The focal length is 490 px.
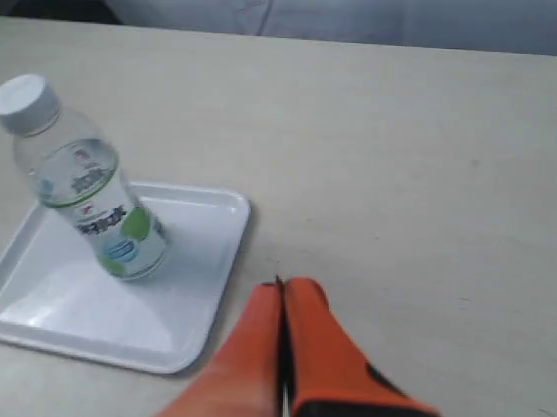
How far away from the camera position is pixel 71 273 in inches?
20.80

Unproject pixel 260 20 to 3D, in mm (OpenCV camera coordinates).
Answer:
(-29, -294, 759)

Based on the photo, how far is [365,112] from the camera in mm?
607

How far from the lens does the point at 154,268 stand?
1.679 ft

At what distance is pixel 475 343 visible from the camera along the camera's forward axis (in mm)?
430

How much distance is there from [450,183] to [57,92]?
0.564 m

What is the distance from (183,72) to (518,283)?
51.2 centimetres

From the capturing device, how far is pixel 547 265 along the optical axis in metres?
0.459

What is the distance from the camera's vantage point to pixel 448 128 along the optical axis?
570mm

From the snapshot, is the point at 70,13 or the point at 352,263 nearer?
the point at 352,263

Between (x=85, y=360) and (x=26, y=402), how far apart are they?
6.0 cm

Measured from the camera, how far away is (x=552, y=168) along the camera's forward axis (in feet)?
1.699

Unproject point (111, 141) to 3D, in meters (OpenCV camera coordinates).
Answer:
(-0.219, -0.089, 0.647)

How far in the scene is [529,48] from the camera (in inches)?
25.11

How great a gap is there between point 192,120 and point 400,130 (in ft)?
0.880

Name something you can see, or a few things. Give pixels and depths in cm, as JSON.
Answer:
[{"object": "bottle", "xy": [89, 187], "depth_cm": 39.7}, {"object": "tray", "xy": [65, 302], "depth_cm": 51.0}]

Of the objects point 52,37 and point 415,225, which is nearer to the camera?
point 415,225

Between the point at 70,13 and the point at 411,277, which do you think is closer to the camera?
the point at 411,277
